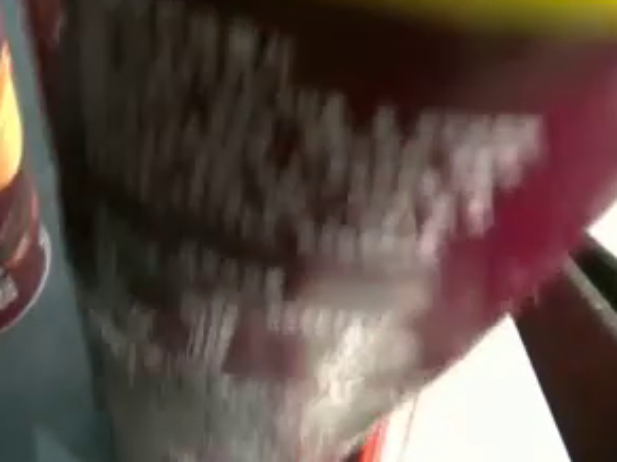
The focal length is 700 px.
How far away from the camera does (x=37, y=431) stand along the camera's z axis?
20.9cm

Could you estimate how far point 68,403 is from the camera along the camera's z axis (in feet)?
0.71

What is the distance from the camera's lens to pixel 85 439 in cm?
21.1

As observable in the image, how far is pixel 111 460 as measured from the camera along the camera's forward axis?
0.21 metres

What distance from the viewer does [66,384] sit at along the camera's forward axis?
0.22 meters

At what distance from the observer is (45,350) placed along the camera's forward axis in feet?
0.73
